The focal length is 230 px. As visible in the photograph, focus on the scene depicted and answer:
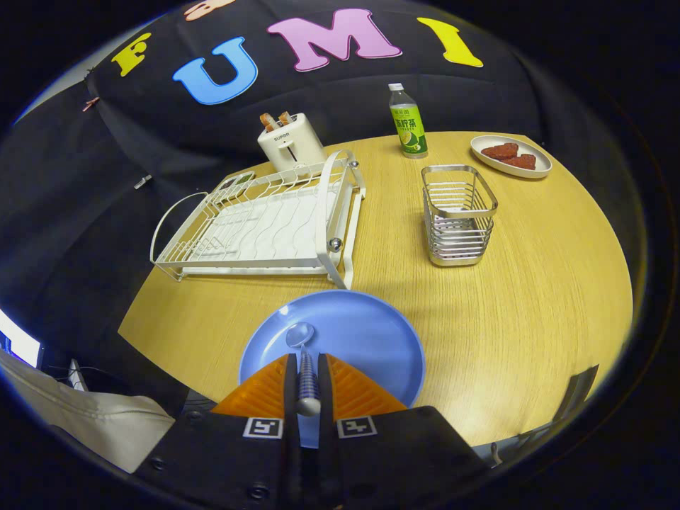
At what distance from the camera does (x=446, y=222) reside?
311mm

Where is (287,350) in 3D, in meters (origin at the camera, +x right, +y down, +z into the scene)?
(-0.060, 0.130, 0.248)

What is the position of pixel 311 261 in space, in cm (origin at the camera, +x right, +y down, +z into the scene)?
(-3.0, 0.8, 24.4)

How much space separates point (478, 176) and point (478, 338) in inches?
8.14

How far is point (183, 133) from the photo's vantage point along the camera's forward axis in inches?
26.33

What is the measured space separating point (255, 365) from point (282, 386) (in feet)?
0.58

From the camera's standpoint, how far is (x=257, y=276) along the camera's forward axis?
371 mm

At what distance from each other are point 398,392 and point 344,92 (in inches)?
32.79

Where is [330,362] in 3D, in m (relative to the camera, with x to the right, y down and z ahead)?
(-0.004, 0.074, 0.126)

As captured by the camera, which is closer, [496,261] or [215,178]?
[496,261]

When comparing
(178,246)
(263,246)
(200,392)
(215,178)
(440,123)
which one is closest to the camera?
(200,392)

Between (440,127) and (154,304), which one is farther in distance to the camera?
(440,127)

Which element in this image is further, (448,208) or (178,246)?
(178,246)

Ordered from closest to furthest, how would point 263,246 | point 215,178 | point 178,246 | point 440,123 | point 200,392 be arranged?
1. point 200,392
2. point 263,246
3. point 178,246
4. point 440,123
5. point 215,178

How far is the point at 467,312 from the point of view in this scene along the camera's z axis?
0.748 ft

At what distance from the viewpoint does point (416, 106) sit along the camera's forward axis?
37.7 centimetres

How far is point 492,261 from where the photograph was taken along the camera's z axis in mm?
256

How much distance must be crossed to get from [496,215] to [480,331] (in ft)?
0.69

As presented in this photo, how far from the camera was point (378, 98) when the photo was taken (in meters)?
0.57

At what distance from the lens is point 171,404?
0.79 metres

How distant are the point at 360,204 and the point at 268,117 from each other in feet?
1.20

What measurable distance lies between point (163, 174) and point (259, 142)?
0.72m

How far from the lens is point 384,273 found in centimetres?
30.7
